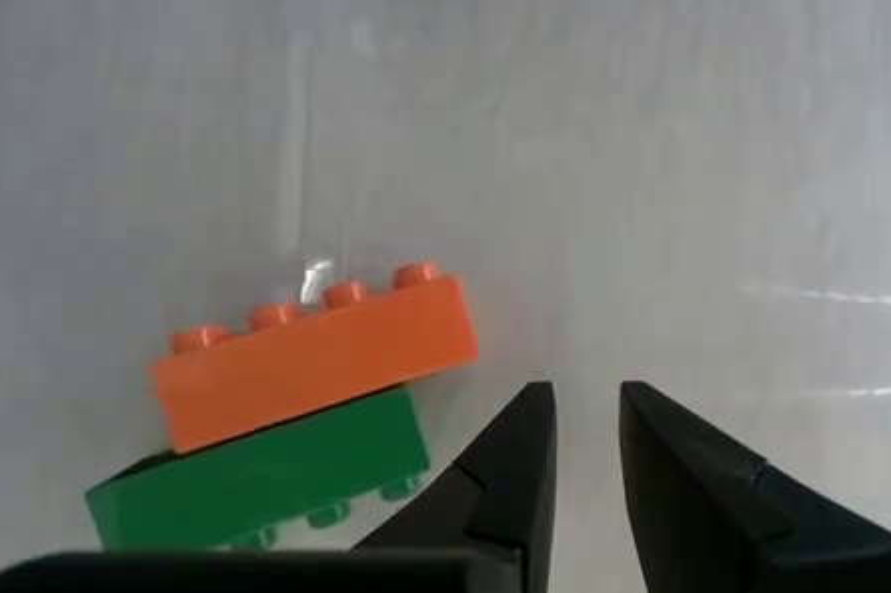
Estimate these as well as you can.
estimated width of the orange block @ 313,359 ... 22 millimetres
the orange block @ 313,359 tip-to-tip length ... 66 millimetres
Euclidean distance the green block @ 265,479 to the orange block @ 313,359 ... 26 millimetres
estimated depth of the green block @ 265,479 ... 133 millimetres
